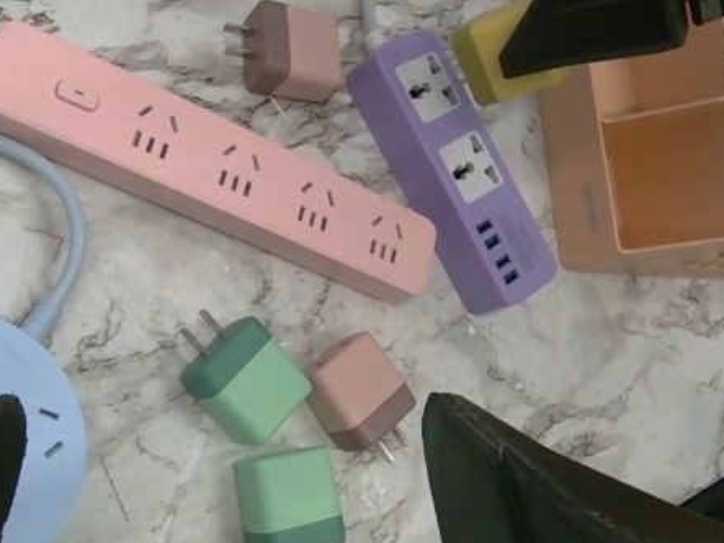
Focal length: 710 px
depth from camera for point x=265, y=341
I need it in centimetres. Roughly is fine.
About 32 centimetres
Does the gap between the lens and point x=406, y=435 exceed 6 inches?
Yes
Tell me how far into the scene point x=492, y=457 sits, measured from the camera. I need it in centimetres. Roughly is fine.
About 11 centimetres
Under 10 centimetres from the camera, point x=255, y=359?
No
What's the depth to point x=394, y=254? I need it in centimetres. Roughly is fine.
About 37 centimetres
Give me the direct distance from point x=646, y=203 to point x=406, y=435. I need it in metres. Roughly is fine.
About 0.24 metres
